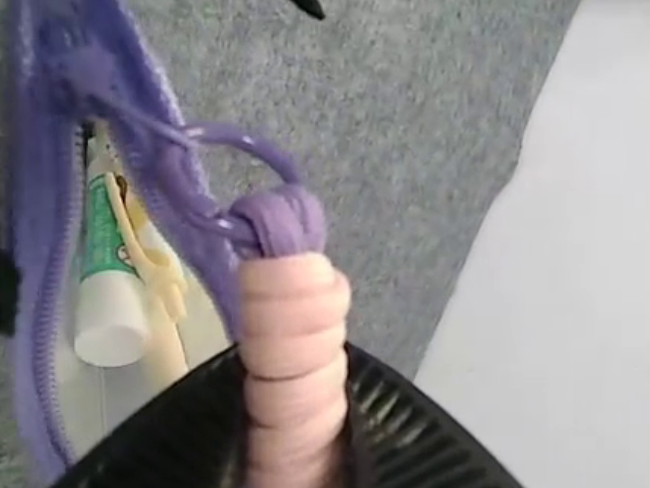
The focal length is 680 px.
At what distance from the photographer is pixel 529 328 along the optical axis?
1.612 feet

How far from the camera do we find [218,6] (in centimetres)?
33.7

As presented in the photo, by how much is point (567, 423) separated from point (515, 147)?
0.214 metres

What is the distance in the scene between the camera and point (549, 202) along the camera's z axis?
1.681 feet

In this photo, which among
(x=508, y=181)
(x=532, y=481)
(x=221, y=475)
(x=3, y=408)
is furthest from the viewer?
(x=508, y=181)

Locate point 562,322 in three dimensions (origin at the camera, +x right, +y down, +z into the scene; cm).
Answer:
(16.9, 5.6, 47.7)

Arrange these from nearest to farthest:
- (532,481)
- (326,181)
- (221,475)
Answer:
(221,475) < (326,181) < (532,481)

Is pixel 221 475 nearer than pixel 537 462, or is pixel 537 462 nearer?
pixel 221 475

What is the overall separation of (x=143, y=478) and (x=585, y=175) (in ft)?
1.551

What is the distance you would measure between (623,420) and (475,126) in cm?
22.6

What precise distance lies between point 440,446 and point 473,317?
43.6 cm

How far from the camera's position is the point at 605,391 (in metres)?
0.444

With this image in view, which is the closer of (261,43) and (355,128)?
(261,43)

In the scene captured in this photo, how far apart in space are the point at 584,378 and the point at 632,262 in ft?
0.283

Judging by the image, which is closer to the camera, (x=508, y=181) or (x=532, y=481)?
(x=532, y=481)

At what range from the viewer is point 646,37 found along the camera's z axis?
0.503 metres

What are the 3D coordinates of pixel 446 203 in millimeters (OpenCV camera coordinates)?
(89, -29, 495)

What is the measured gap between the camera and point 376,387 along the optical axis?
113 mm

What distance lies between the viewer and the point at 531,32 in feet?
1.691

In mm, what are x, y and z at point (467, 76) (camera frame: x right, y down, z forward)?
(100, -118, 476)

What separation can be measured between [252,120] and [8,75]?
0.397 ft

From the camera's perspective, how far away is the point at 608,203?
0.483 metres

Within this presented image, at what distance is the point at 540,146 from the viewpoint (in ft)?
1.746
